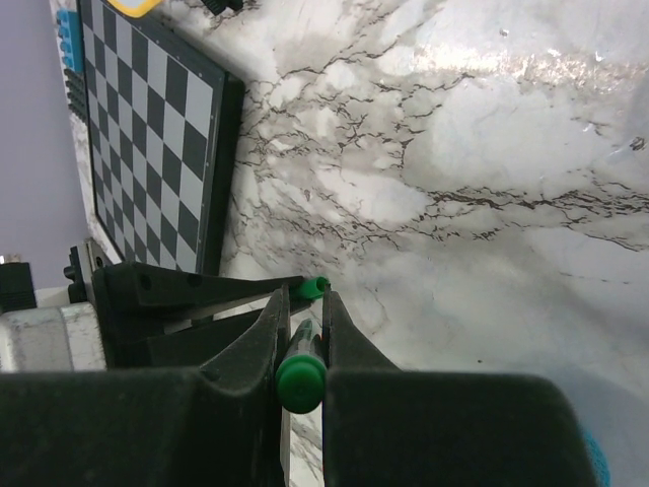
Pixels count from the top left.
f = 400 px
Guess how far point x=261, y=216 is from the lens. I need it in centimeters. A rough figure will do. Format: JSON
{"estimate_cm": 29}
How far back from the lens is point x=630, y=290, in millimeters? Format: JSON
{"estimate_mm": 133}
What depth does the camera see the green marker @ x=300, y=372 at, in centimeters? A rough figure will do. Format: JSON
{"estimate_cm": 8}
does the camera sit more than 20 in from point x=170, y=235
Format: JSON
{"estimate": false}
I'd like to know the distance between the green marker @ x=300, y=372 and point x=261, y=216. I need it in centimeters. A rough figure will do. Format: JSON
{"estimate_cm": 22}
